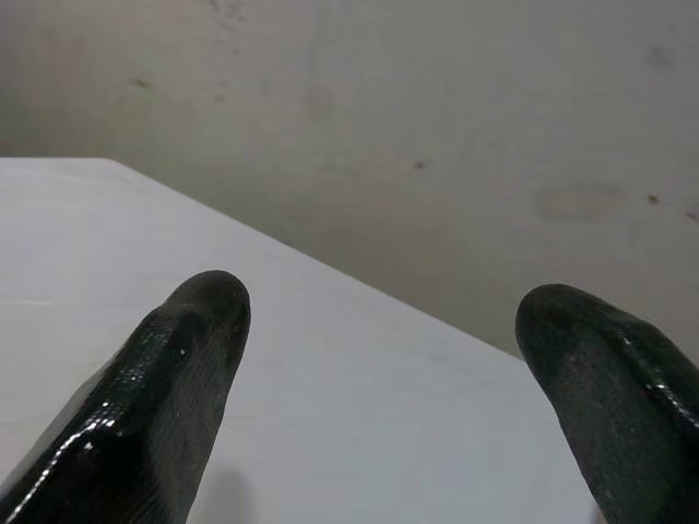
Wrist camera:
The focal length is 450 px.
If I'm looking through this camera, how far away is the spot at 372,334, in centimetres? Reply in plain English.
Looking through the camera, the spot at 372,334 is about 37.7 centimetres away.
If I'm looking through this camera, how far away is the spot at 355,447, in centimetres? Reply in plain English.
Looking through the camera, the spot at 355,447 is about 25.6 centimetres away.
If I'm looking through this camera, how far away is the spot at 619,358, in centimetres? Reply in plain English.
Looking through the camera, the spot at 619,358 is about 6.8 centimetres away.
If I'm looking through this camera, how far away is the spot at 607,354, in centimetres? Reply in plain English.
Looking through the camera, the spot at 607,354 is about 7.1 centimetres away.
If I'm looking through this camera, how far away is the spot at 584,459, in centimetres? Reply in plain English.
Looking through the camera, the spot at 584,459 is about 7.8 centimetres away.
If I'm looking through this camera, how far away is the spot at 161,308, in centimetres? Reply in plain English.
Looking through the camera, the spot at 161,308 is about 7.8 centimetres away.
